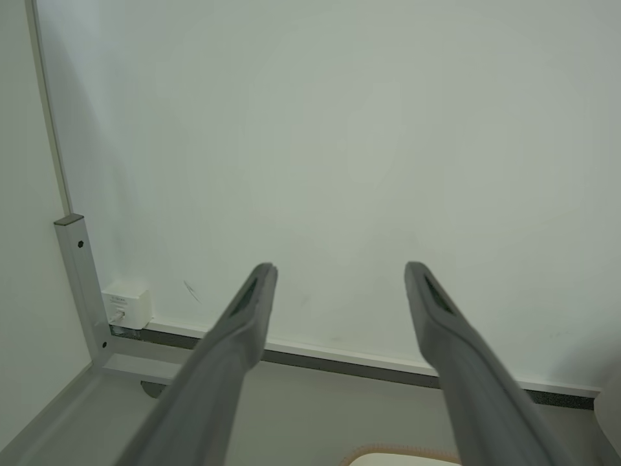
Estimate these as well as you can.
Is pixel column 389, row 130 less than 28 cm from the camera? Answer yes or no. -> no
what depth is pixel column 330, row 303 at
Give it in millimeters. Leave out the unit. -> 684
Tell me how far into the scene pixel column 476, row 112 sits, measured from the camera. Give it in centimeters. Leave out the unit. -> 50.4
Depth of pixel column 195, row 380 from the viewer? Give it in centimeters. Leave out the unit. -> 6.6
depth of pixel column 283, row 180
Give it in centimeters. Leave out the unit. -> 59.9
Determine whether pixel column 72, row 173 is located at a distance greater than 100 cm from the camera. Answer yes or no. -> no
